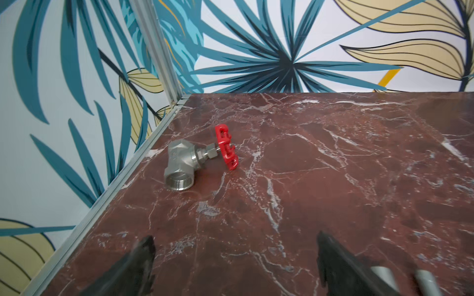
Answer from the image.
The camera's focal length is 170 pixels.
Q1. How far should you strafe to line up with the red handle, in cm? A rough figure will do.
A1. Left: 2 cm.

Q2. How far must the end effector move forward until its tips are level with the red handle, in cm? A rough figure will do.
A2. Approx. 14 cm.

